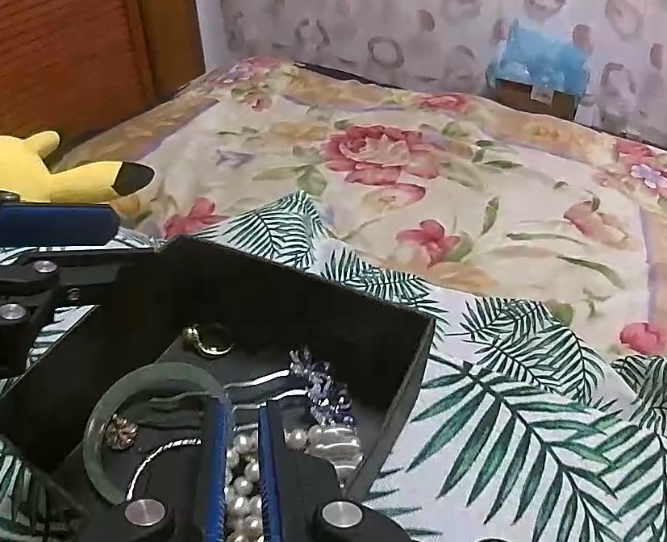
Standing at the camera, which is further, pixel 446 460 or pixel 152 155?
pixel 152 155

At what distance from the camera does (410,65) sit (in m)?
1.89

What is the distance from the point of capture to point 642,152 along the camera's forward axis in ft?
3.48

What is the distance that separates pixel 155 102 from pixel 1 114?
1.584 ft

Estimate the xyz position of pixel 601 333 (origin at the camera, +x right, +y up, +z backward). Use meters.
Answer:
(0.381, -0.081, -0.624)

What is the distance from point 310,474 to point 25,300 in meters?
0.09

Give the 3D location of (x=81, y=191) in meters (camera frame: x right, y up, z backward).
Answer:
(-0.370, 0.123, -0.667)

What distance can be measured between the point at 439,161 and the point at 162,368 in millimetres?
884

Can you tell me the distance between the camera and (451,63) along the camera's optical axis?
182.0 cm

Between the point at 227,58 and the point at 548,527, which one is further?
the point at 227,58

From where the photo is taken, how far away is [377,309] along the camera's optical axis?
19.4 cm

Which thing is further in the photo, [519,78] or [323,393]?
[519,78]

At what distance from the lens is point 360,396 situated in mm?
214

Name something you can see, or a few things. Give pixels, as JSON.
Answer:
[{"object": "pearl necklace", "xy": [244, 515]}, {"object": "silver chain", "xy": [169, 445]}]

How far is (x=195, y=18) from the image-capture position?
2.04 m

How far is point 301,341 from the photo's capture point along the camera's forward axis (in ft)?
0.72

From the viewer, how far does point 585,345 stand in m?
0.52

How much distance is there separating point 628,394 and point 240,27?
2.15 m
